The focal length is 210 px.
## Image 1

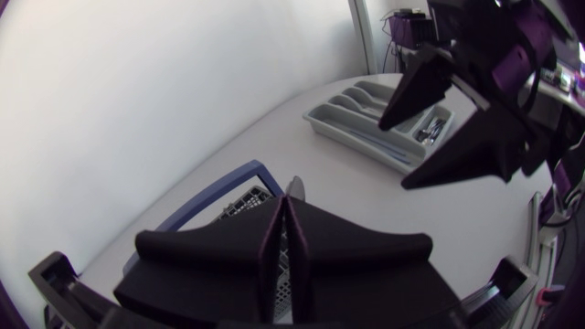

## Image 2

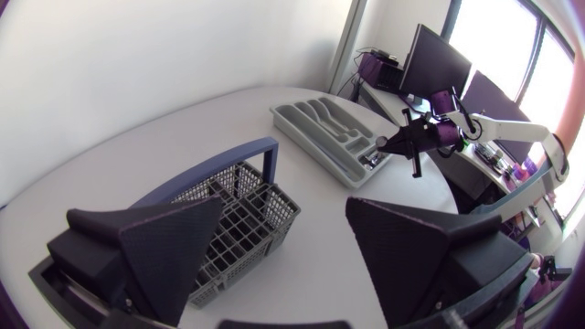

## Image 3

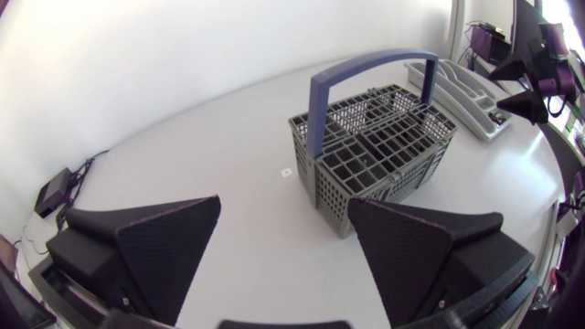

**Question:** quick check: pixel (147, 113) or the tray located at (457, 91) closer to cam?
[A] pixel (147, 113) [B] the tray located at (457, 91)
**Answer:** [B]

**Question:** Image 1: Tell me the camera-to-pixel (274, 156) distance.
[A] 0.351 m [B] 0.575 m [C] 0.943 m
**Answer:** [B]

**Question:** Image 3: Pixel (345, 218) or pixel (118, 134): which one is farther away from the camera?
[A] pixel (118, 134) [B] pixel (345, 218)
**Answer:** [A]

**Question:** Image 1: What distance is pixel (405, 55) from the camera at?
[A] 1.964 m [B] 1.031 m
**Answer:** [B]

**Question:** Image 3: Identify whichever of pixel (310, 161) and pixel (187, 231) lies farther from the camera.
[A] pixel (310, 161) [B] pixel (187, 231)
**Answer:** [A]

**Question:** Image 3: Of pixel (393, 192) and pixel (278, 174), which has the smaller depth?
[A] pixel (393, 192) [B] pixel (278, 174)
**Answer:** [A]

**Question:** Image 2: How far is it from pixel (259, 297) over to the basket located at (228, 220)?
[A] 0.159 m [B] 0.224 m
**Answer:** [A]

